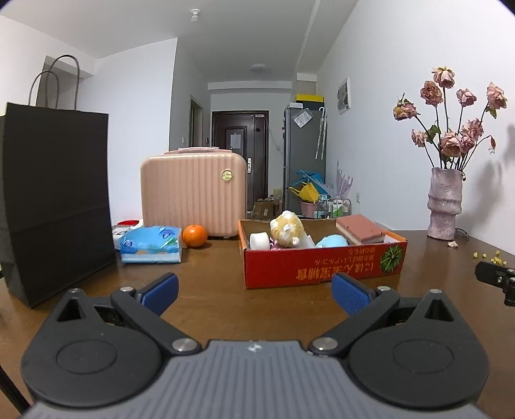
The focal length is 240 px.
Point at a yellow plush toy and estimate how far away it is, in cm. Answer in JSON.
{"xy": [286, 228], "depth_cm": 41.1}
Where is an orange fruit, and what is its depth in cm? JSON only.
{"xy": [195, 235], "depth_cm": 58.1}
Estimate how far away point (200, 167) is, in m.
0.62
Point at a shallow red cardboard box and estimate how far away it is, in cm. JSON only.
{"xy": [322, 262], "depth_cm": 39.3}
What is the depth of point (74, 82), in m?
2.48
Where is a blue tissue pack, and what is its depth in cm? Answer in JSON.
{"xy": [151, 244], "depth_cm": 46.6}
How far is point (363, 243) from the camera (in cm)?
43.5
